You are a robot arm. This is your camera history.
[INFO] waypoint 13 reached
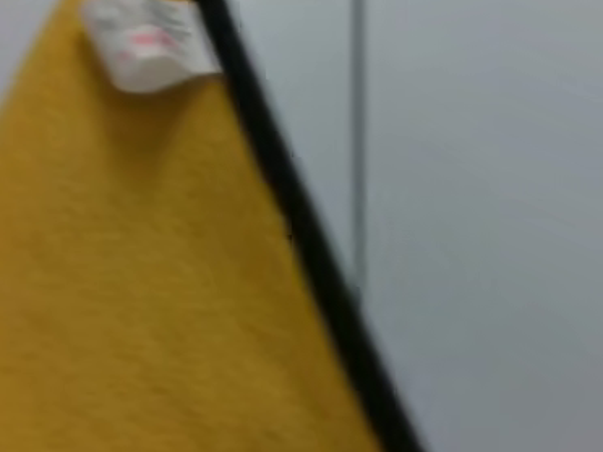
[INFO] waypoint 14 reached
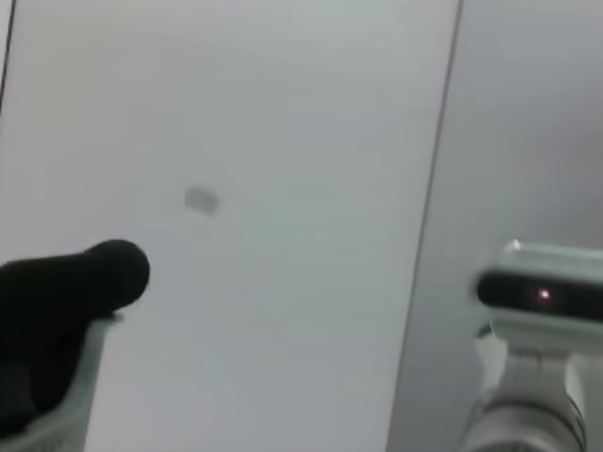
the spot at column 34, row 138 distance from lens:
86 cm.
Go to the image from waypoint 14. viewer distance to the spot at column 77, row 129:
86 cm.
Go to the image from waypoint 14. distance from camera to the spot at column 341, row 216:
87 cm.
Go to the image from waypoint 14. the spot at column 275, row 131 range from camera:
87 cm.
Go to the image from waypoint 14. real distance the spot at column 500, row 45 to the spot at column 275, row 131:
25 cm.
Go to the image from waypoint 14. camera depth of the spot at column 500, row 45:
96 cm.
